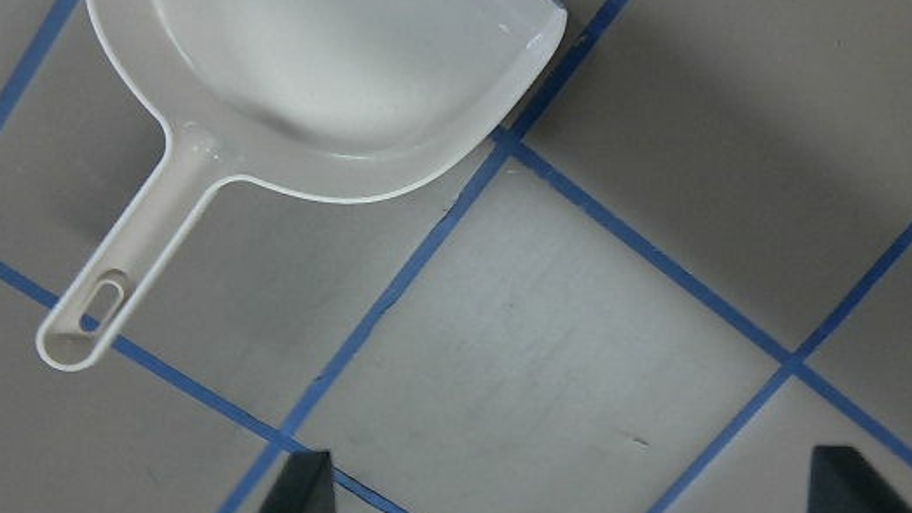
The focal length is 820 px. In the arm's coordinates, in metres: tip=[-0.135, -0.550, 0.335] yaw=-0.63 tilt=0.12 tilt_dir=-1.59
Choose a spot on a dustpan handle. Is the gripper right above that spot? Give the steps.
Dustpan handle: pixel (108, 287)
Spot straight below the gripper: (506, 154)
Gap right in the picture ≈ -0.236 m
Gap up in the picture ≈ -0.070 m
Picture right, in the arm's axes = (cos(yaw), sin(yaw)) = (cos(-0.63), sin(-0.63)) = (0.808, -0.589)
Picture up, in the arm's axes = (-sin(yaw), cos(yaw)) = (0.589, 0.808)
Move = gap right × picture right + gap up × picture up = -0.236 × (0.808, -0.589) + (-0.070) × (0.589, 0.808) = (-0.232, 0.082) m
Target = tip + move = (-0.135, -0.550) + (-0.232, 0.082) = (-0.367, -0.468) m
Length of the move = √((-0.232)² + 0.082²) = 0.246 m
Lined up (within 0.02 m)? 0.246 ≥ 0.02, so no
